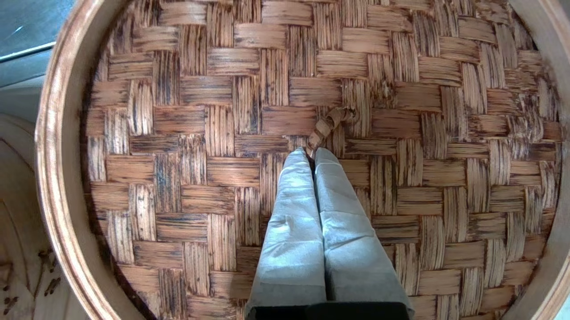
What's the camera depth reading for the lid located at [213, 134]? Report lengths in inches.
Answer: 5.6
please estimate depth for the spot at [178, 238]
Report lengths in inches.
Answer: 5.7
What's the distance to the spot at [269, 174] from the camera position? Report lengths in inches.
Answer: 5.7
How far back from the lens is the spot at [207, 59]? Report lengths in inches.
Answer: 5.7
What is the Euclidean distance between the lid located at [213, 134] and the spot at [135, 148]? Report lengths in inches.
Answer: 1.6
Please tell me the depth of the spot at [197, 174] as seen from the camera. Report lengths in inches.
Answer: 5.6
